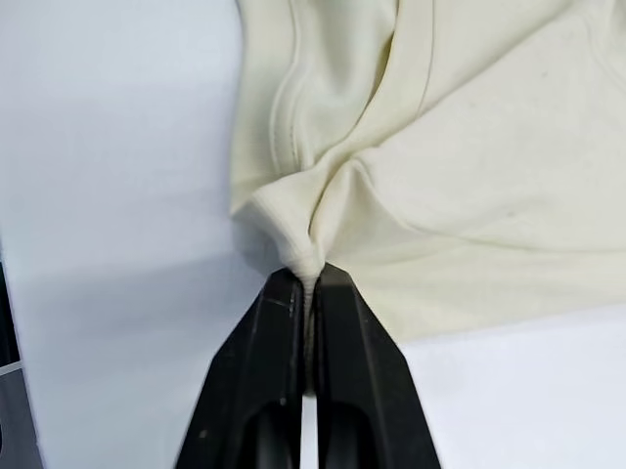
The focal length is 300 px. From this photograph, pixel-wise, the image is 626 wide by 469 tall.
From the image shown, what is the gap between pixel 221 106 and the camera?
0.333 ft

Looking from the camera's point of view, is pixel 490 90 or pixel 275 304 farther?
pixel 490 90

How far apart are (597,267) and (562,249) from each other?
2.2cm

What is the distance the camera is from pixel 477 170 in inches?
4.48

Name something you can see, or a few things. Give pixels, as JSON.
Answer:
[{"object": "T-shirt", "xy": [440, 176]}]

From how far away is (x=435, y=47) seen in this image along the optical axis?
11.1 centimetres

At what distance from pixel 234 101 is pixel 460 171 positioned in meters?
0.084

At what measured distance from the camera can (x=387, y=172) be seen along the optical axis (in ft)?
0.314

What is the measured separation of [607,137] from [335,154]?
12.9 cm

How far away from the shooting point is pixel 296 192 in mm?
89

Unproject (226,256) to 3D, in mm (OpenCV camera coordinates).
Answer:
(-28, 2, 98)

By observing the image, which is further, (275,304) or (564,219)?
(564,219)

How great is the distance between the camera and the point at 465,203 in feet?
0.365

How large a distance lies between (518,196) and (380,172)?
0.220 ft

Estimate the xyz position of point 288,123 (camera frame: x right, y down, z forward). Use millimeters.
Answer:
(-8, -40, 93)

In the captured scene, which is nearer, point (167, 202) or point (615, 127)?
point (167, 202)

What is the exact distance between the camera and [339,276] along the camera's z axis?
75mm

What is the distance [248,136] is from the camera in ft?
0.314
